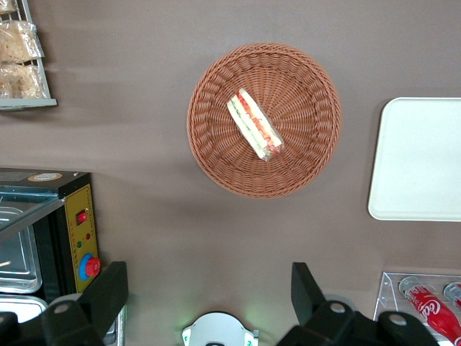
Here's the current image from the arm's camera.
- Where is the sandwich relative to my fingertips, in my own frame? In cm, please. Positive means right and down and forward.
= (5.2, -8.7, 35.0)
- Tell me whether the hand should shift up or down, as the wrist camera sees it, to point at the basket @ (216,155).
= up
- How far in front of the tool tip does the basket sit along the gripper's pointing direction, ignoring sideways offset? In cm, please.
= 44.0
